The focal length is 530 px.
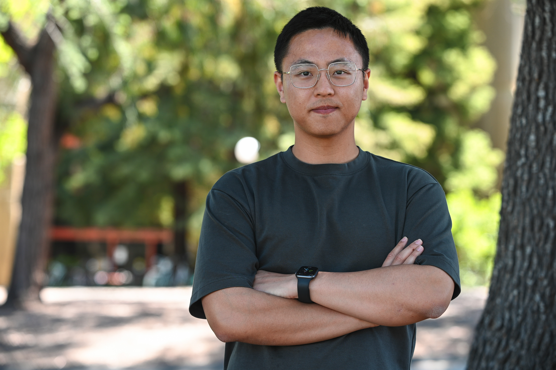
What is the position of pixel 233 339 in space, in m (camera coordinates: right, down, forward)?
(-0.16, 0.56, 1.93)

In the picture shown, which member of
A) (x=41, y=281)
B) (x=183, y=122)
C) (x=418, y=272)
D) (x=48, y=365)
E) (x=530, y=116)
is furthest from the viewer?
(x=183, y=122)

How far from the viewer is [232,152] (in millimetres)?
15938

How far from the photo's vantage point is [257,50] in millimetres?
10125

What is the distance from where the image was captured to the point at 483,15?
20078 millimetres

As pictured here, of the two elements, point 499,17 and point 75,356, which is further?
point 499,17

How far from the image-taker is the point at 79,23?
9.52 m

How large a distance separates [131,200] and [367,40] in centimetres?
926

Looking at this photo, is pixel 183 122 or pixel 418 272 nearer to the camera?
pixel 418 272

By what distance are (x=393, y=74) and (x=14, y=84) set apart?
11.9m

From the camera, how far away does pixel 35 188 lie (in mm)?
9742

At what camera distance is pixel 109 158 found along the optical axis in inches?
659

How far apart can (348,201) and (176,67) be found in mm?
13634

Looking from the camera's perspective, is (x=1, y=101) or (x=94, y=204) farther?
(x=94, y=204)

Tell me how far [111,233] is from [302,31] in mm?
17362

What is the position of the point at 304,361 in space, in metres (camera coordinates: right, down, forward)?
(0.10, 0.63, 1.89)

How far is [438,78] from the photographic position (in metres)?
17.8

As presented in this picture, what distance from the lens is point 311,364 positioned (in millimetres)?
1882

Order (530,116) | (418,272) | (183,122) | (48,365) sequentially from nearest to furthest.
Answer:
(418,272), (530,116), (48,365), (183,122)

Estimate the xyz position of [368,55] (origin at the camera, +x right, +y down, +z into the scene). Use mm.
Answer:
(376, -541, 2219)

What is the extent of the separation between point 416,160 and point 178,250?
28.9 ft

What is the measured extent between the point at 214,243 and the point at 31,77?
908 cm

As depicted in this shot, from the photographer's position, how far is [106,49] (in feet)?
31.8
